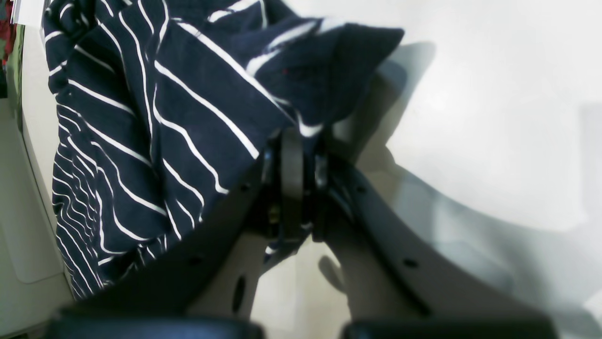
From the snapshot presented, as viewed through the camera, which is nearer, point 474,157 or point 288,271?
point 474,157

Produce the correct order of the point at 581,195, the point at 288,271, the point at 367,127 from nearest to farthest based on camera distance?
the point at 581,195 < the point at 367,127 < the point at 288,271

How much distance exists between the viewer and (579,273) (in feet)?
0.244

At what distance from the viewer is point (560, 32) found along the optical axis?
69 millimetres

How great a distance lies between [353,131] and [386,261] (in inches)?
2.43

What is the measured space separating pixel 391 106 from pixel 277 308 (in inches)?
5.18

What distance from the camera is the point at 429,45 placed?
8.8 cm

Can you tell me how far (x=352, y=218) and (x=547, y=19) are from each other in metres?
0.077

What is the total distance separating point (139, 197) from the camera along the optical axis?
18.2 cm

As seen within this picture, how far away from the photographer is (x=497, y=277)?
3.43 inches

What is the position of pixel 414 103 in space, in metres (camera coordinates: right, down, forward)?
(0.041, -0.024, 0.094)

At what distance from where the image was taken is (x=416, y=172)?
0.320 ft

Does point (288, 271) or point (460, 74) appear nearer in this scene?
point (460, 74)

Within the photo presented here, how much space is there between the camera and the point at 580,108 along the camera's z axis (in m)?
0.069

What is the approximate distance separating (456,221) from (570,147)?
3.8 cm

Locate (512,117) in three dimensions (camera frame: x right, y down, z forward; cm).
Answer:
(6.4, -1.6, 7.8)

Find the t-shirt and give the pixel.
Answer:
[141, 117]

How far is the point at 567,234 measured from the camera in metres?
0.074
